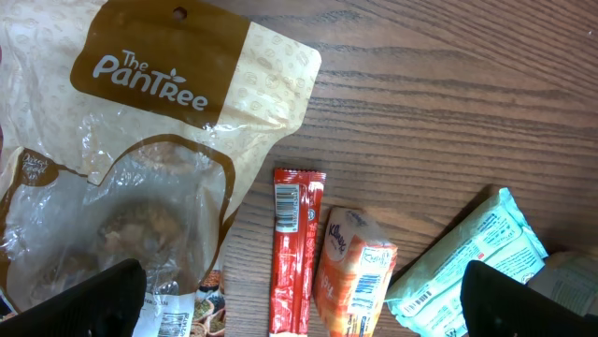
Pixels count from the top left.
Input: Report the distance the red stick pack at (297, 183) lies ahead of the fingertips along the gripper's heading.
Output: about 10.1 cm
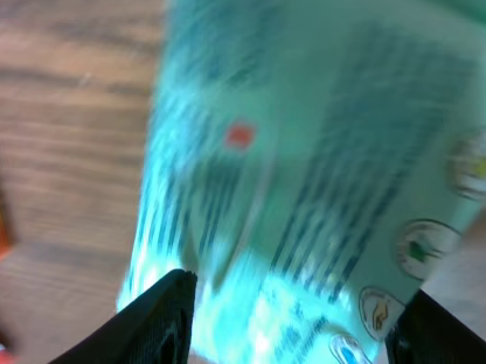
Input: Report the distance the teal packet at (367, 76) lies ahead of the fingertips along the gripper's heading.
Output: about 1.6 cm
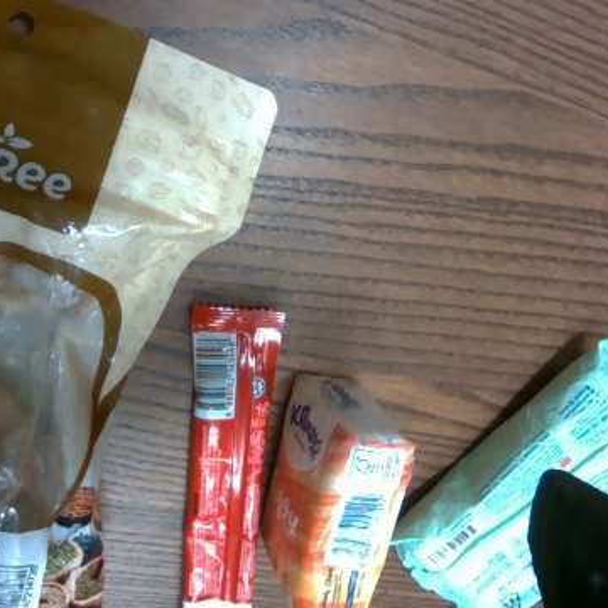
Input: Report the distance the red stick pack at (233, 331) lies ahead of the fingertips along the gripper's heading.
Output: about 10.1 cm
